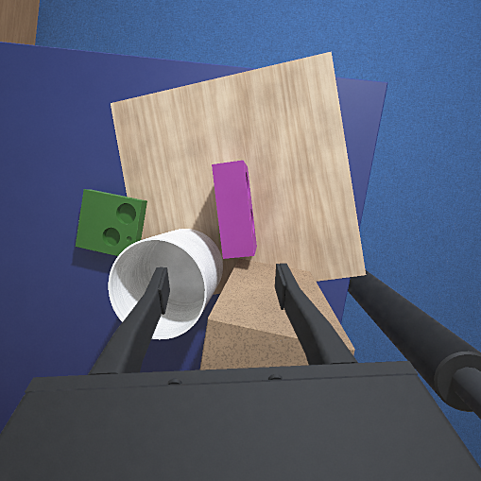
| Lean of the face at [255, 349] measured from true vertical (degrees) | 90 |
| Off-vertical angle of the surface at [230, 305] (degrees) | 0 |
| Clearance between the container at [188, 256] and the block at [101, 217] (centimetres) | 2 |
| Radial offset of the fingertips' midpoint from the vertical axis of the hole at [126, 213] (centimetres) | 20 |
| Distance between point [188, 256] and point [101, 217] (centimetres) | 16 |
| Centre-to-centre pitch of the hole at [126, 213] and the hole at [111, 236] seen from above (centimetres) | 5 |
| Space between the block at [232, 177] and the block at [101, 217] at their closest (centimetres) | 13 |
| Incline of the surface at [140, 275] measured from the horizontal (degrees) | 90 |
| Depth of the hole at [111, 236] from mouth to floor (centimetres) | 1 |
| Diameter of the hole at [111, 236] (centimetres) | 3 |
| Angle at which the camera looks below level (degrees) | 80 |
